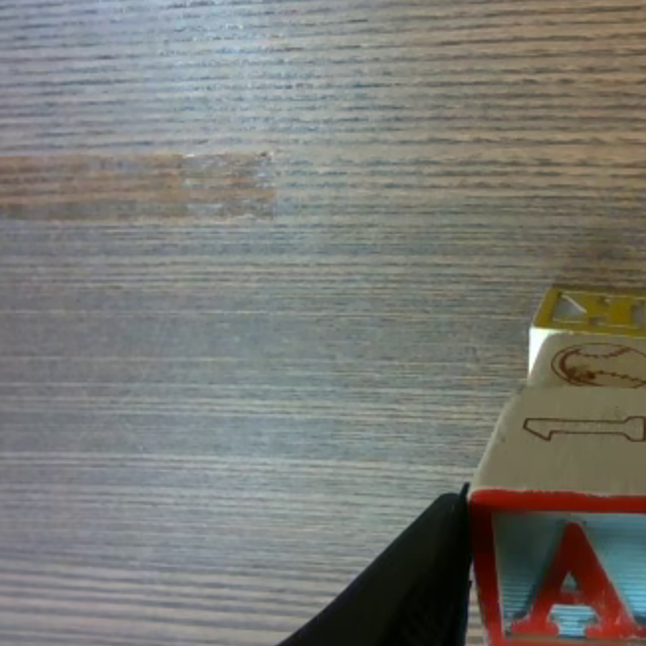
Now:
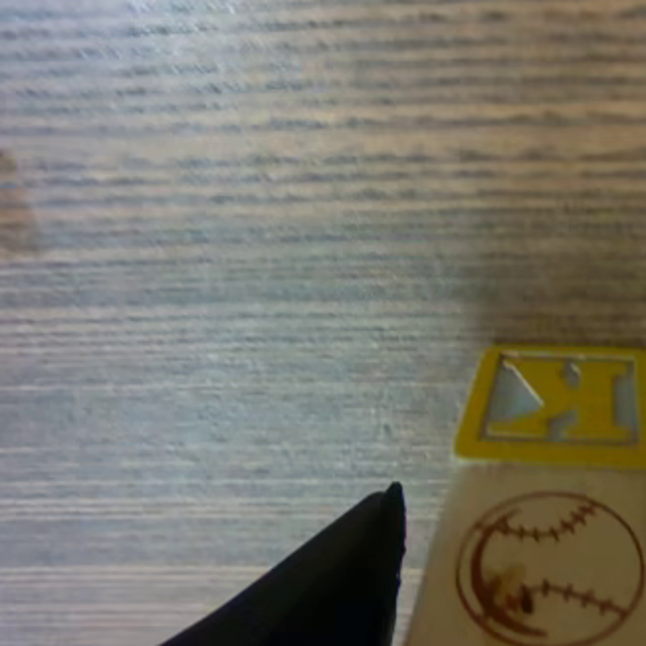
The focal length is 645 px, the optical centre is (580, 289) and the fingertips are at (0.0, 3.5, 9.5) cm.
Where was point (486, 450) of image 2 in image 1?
[553, 326]
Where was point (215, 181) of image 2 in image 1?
[389, 174]
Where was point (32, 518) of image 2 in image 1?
[217, 414]
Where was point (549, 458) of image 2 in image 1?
[585, 329]
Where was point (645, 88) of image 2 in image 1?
out of view
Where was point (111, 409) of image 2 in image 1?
[291, 329]
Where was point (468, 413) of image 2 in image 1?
[540, 313]
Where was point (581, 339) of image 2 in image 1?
[608, 286]
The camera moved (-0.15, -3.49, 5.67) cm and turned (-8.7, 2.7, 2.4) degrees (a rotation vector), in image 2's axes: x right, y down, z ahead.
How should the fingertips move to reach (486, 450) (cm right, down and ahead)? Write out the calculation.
Match in image 1: (553, 326)
Lens distortion: small
Corrected for the turn = (553, 326) rotated by (8.7, -2.7, -2.4) degrees = (522, 230)
Parallax in y = 230 - 450 = -220 px
Pixels from centre = 230 - 289 = -59 px
Depth = (focal length × move down - pixels from centre × move ahead) / parallax = (645 × (-3.49) - (-59) × 5.67) / (-220) = (-2251.05 - (-334.53)) / (-220) = -1916.52 / (-220) = 8.7 cm
Right of the camera = (x - centre x) × depth / focal length = (486 - 580) × 8.7 / 645 = -1.3 cm
Down from the camera = (y - centre y) × depth / focal length = (450 - 289) × 8.7 / 645 = 2.2 cm
Offset = (right, down, depth) - fingertips = (-1.3, 2.2, 8.7) - (0.0, 3.5, 9.5) = (-1.3, -1.3, -0.8) cm
Would closing now pinch that exact spot? maybe
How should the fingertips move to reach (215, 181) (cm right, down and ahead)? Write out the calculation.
Match in image 1: (389, 174)
Lens distortion: small
Corrected for the turn = (389, 174) rotated by (8.7, -2.7, -2.4) degrees = (340, 76)
Parallax in x = 340 - 215 = 125 px
Pixels from centre = 340 - 580 = -240 px
Depth = (focal length × move right - pixels from centre × move ahead) / parallax = (645 × (-0.15) - (-240) × 5.67) / 125 = (-96.75 - (-1360.8)) / 125 = 1264.05 / 125 = 10.1 cm
Right of the camera = (x - centre x) × depth / focal length = (215 - 580) × 10.1 / 645 = -5.7 cm
Down from the camera = (y - centre y) × depth / focal length = (181 - 289) × 10.1 / 645 = -1.7 cm
Offset = (right, down, depth) - fingertips = (-5.7, -1.7, 10.1) - (0.0, 3.5, 9.5) = (-5.7, -5.2, 0.6) cm
Would closing now pinch that exact spot? no
